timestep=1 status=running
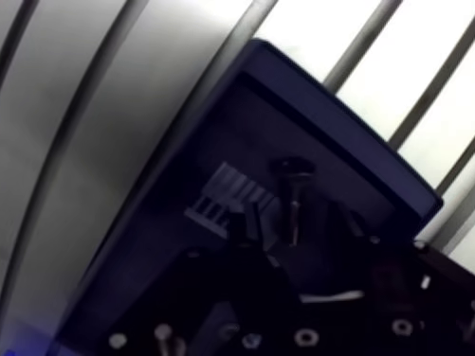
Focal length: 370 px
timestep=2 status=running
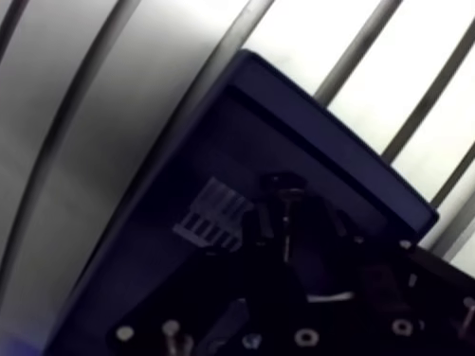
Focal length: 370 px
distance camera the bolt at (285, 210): 16.3 cm
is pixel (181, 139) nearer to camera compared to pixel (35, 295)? yes
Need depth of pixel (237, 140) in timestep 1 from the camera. 17.2 cm
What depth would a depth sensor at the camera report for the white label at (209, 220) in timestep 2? 17.9 cm
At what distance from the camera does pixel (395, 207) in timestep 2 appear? 16.0 cm
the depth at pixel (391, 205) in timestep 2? 15.9 cm
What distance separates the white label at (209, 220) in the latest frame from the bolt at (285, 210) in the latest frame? 4.0 cm
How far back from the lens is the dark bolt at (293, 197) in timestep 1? 17.6 cm
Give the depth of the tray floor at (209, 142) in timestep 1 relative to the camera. 17.2 cm
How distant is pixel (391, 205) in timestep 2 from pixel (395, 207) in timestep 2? 0.3 cm
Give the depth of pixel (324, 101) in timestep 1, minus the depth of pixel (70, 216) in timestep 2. -3.6 cm
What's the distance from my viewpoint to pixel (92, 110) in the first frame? 16.7 cm
